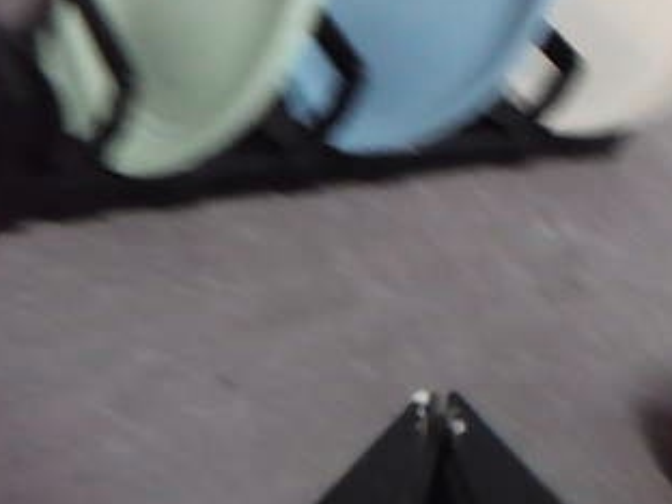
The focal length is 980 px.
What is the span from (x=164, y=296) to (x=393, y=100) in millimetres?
152

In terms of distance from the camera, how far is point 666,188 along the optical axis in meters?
0.625

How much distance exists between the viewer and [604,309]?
0.519m

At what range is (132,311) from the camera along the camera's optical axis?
1.406 feet

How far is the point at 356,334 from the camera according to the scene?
17.82 inches

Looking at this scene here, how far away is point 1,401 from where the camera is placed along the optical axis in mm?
383

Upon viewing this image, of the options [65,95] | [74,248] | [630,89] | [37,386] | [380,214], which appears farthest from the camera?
[630,89]

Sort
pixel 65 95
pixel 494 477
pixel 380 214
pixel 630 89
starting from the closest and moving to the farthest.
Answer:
pixel 494 477 < pixel 65 95 < pixel 380 214 < pixel 630 89

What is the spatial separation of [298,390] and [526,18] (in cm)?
20.1

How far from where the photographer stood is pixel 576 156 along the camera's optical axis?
619 mm

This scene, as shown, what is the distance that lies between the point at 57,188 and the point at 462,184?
0.227m

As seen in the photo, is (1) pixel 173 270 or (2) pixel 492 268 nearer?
(1) pixel 173 270

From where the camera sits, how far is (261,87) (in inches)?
15.67

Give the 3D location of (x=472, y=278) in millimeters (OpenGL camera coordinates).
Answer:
(71, -14, -504)

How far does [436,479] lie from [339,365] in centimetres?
32.7

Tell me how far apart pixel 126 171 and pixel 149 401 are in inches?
4.28

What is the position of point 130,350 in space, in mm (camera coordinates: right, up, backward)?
(-84, -40, -415)

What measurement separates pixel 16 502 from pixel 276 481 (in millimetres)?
93

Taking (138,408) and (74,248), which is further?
(74,248)

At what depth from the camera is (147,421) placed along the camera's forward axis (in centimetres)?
39.3

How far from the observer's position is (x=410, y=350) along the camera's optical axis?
1.493 feet

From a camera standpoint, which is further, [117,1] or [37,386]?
[117,1]

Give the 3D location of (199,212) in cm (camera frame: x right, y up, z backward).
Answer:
(-6.6, 1.9, -48.3)
